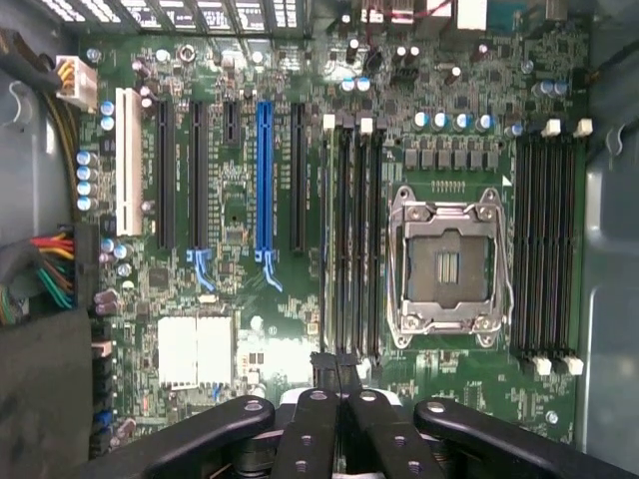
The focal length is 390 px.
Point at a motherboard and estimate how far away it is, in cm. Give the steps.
Location: (360, 192)
Endpoints: (101, 231), (582, 226)
Size in the image = sqrt((582 - 101)^2 + (231 - 226)^2) = 481 px
True size ≈ 30.5 cm
Depth = focal length * true size / size in the image = 390 * 30.5 / 481 = 24.7 cm
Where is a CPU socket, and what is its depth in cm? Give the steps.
Location: (449, 286)
Endpoints: (449, 203), (449, 333)
Size in the image = 333 - 203 = 130 px
True size ≈ 8.3 cm
Depth = focal length * true size / size in the image = 390 * 8.3 / 130 = 24.9 cm
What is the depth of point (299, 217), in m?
0.24
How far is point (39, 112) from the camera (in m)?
0.21
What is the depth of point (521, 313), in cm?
25.0
